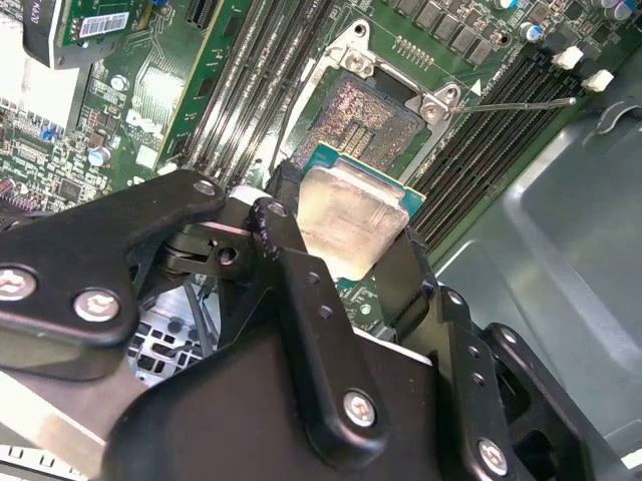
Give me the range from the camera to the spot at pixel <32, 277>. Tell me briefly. About 60 millimeters.
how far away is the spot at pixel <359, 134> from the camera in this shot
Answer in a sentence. It's 213 millimeters away.
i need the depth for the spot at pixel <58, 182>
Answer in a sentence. It's about 236 millimeters away.
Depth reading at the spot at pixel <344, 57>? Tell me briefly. About 190 millimeters.
